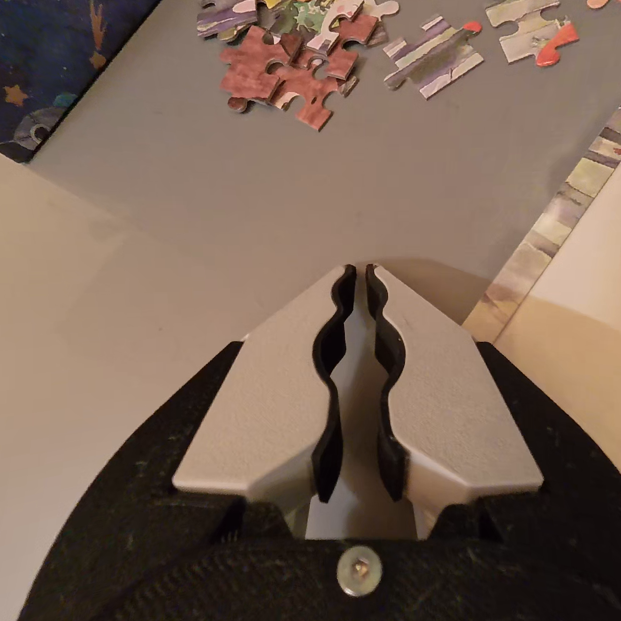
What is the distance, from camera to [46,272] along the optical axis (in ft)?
0.627

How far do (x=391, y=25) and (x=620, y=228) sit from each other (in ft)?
0.452

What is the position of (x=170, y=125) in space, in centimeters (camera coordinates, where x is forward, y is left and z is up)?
(19.2, 6.3, 8.8)

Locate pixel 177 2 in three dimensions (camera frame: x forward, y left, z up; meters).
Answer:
(0.208, 0.065, 0.158)

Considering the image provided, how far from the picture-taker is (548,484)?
0.059 metres

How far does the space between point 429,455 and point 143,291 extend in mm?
147

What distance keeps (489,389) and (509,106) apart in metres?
0.135

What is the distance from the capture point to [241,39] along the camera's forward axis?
0.637 ft

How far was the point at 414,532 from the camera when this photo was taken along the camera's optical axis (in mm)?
127

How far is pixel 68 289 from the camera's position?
0.610ft

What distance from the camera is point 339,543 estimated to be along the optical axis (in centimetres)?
5.3

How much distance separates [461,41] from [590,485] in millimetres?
184

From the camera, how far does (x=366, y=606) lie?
0.046m

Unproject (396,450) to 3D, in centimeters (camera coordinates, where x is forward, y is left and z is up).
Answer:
(7.1, -1.7, -2.7)

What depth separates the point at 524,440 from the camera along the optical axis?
0.067 metres

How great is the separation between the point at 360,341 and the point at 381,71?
12.4 cm

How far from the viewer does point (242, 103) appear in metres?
0.180

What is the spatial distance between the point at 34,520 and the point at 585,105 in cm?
27.7
